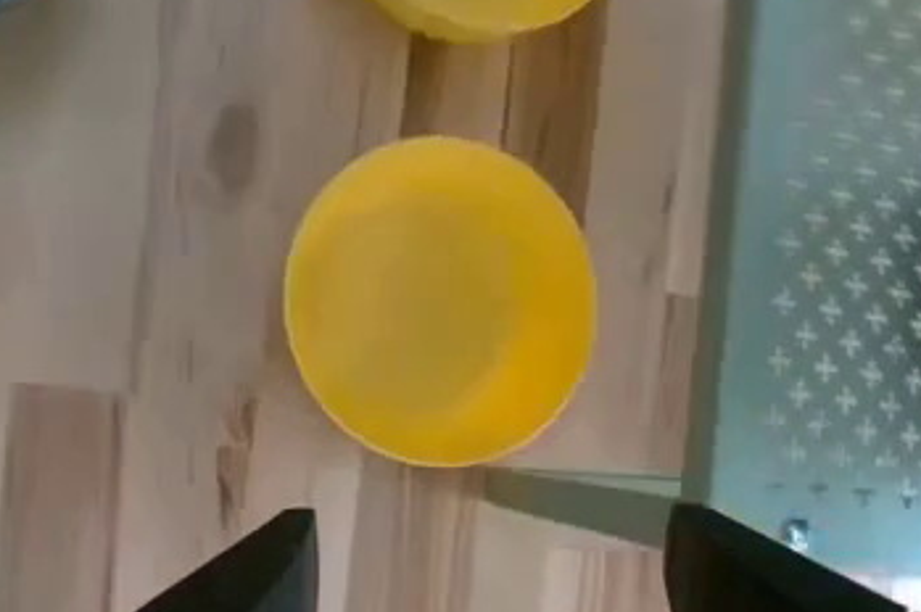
Estimate how far the yellow bowl at pixel (439, 278) sits to the left or right of the gripper tips. (in cm) Digits only. Positive means right.
Answer: -0.3
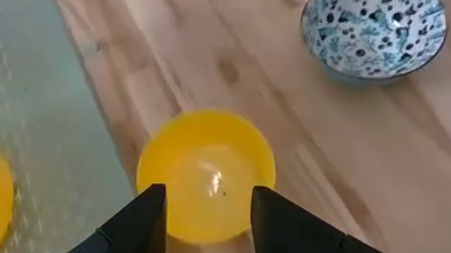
Estimate how far the patterned bowl at pixel (374, 18) sits to the left or right of the gripper tips. (in cm) Digits only. Count right as positive.
Answer: 19.1
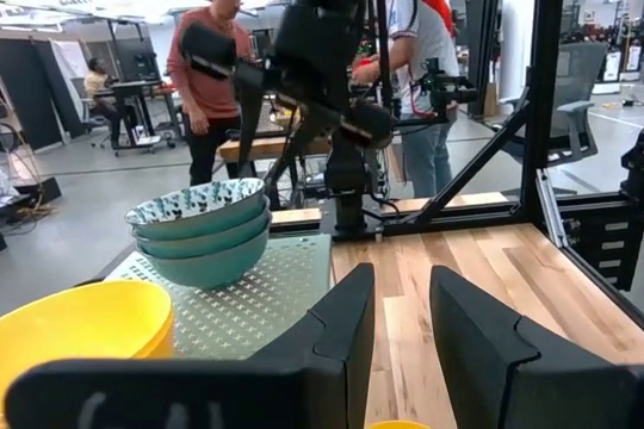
Estimate how far the yellow bowl at pixel (104, 319) sits to the left or right of the gripper tips. (in cm) Digits only. Positive means right.
Answer: -21.0
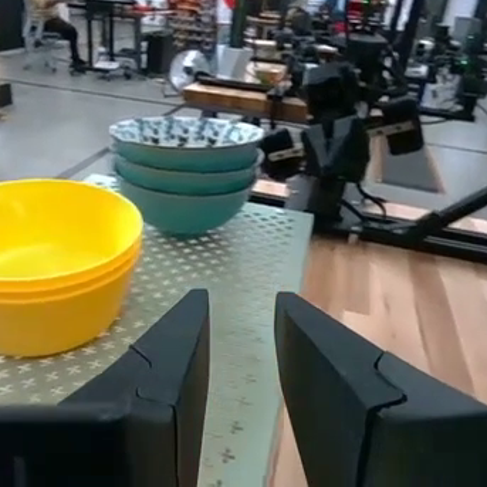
Estimate how far the yellow bowl at pixel (29, 328) sits to the left or right of the gripper tips. (in cm) Digits only. Use signs: + is right.
Answer: -10.1
